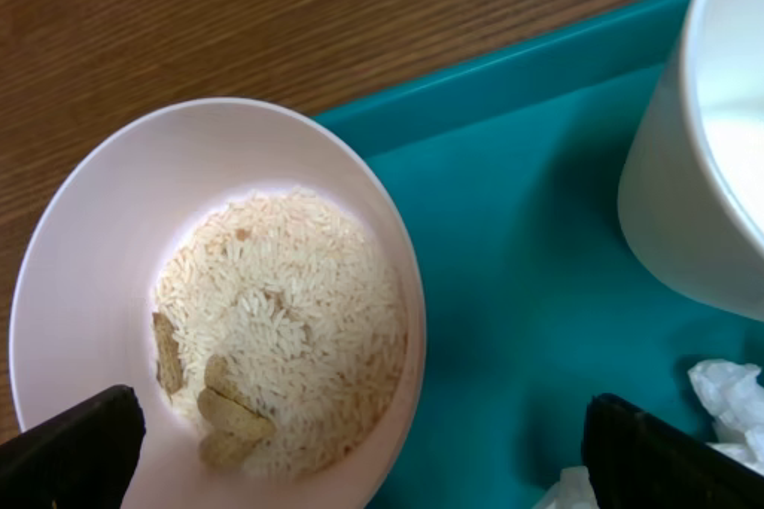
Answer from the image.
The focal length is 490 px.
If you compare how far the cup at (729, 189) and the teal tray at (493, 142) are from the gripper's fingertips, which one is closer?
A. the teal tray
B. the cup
B
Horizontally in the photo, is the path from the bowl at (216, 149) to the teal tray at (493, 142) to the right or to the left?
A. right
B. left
A
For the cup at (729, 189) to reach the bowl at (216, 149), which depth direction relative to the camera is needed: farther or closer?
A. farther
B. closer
A
